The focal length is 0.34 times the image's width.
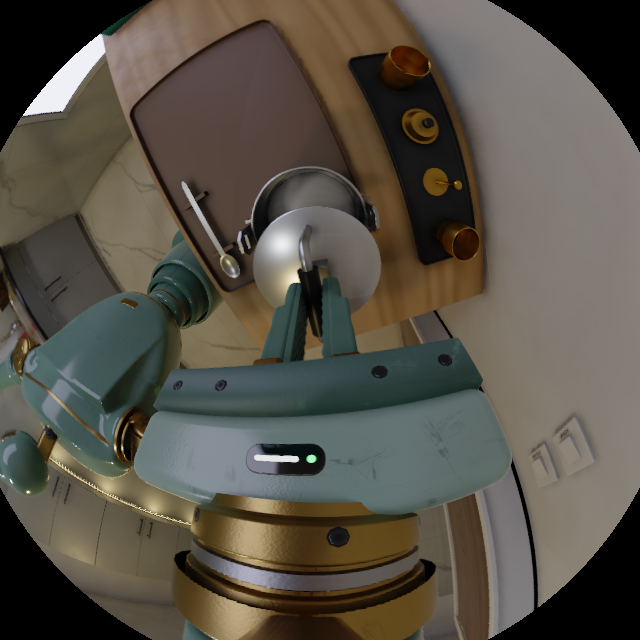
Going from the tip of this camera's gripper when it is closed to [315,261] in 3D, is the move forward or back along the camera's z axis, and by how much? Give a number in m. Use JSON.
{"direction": "forward", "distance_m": 0.020}

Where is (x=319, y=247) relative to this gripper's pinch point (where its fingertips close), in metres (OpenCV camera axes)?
(0.003, -0.038, 0.015)

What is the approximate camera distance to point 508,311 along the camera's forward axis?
0.320m

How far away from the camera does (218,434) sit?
4.9 centimetres

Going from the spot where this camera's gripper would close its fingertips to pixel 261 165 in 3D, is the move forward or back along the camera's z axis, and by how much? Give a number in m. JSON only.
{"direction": "forward", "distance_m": 0.117}

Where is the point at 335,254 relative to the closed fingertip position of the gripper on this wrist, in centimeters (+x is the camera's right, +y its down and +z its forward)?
(1.6, -3.3, 1.9)

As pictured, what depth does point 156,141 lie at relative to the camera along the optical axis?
212 mm

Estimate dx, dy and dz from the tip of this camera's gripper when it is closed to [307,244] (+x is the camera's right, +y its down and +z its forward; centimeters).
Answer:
(-0.4, -2.4, -3.0)

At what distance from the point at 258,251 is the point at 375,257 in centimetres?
9.6

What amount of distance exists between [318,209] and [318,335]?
0.093 metres

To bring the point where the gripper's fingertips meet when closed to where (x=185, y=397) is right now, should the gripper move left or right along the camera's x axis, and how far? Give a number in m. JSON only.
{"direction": "left", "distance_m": 0.043}

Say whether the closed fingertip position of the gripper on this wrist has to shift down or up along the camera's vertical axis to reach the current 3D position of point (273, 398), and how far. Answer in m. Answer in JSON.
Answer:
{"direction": "down", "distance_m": 0.042}

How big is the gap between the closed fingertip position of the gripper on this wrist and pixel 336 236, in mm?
49

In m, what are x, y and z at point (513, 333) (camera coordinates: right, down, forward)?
(0.389, 0.027, 0.316)

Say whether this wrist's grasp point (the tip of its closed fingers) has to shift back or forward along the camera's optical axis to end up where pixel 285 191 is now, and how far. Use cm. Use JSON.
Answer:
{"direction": "forward", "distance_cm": 6.1}

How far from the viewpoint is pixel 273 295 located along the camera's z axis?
0.634 feet

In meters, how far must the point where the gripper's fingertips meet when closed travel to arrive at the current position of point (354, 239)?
0.054

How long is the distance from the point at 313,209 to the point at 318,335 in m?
0.093

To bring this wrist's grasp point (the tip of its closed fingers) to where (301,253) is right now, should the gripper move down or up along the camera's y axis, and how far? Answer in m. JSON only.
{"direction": "up", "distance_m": 0.018}

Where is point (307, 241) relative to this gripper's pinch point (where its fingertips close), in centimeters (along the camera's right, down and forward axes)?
(-0.4, -2.7, -2.9)
